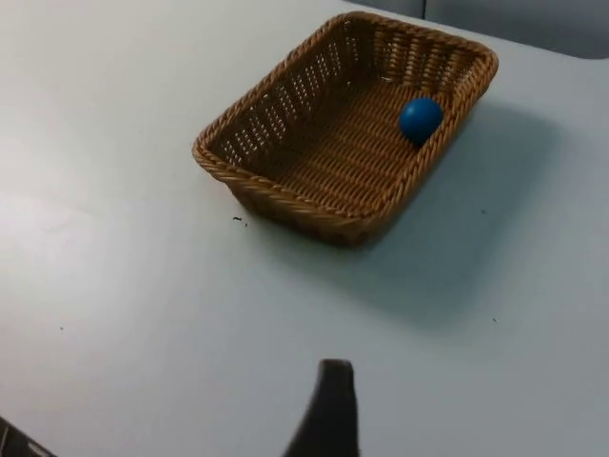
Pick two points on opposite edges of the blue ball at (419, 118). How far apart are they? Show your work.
True size: about 4.2 cm
Endpoints: (405, 135), (434, 101)
Size in pixels = sqrt((434 - 405)^2 + (135 - 101)^2) = 45 px
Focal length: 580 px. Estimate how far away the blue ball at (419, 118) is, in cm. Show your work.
Distance = focal length * true size / size in pixels = 580 * 4.2 / 45 = 54.1 cm
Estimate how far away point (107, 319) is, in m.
0.469
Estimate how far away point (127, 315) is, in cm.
47.1
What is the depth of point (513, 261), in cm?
49.9
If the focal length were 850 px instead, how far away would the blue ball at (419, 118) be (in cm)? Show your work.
Distance = focal length * true size / size in pixels = 850 * 4.2 / 45 = 79.3 cm
